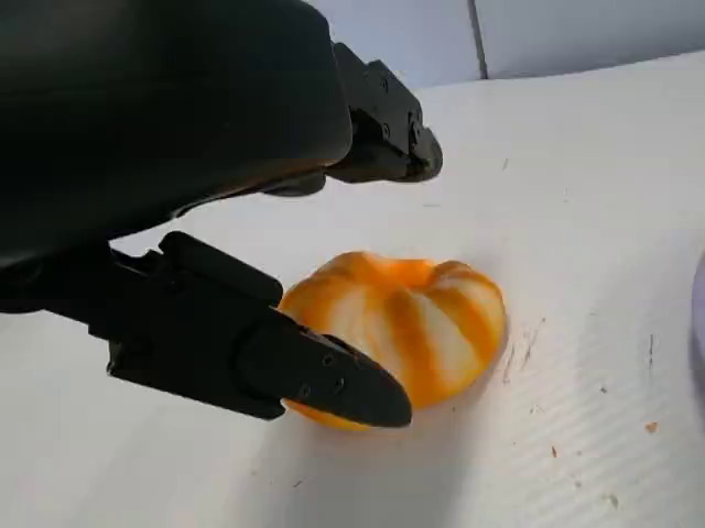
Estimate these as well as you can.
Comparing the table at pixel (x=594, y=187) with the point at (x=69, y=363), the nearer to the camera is the table at pixel (x=594, y=187).
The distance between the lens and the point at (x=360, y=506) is 17.0cm.
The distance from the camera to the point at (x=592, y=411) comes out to 16.6cm.
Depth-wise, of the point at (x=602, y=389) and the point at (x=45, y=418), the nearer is the point at (x=602, y=389).
